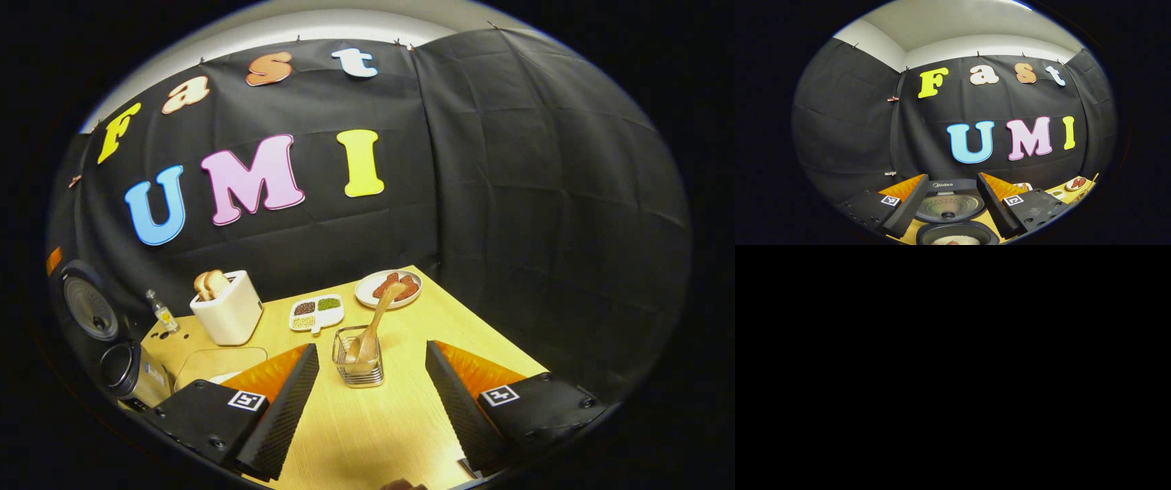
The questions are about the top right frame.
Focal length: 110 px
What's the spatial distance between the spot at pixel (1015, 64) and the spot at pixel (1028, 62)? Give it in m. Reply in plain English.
It's about 0.174 m.
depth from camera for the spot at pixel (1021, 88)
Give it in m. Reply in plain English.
Roughly 0.660 m.
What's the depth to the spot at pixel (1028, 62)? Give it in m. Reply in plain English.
Depth: 0.662 m.
